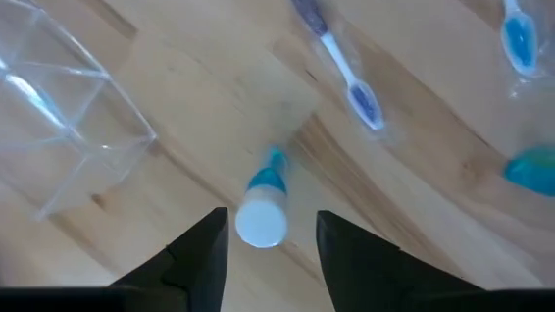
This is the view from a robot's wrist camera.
Q1. Which way do you tap the plastic-wrapped toothbrush near (x=360, y=94), right or left in this view, to close the gap between it and the white cap near (x=262, y=217)?
A1. Left

Q2. If the camera were centred on the white cap near (x=262, y=217) and should pan to centre the plastic-wrapped toothbrush near (x=360, y=94), which pan direction would be an error, left or right?
A2. Left

Q3. With only the camera's flash as light, would the white cap near (x=262, y=217) receive less flash light than the plastic-wrapped toothbrush near (x=360, y=94)?
A3. No

Q4. Of the plastic-wrapped toothbrush near (x=360, y=94) and the white cap near (x=262, y=217), is the plastic-wrapped toothbrush near (x=360, y=94) the one that isn't nearer the camera?
A4. Yes

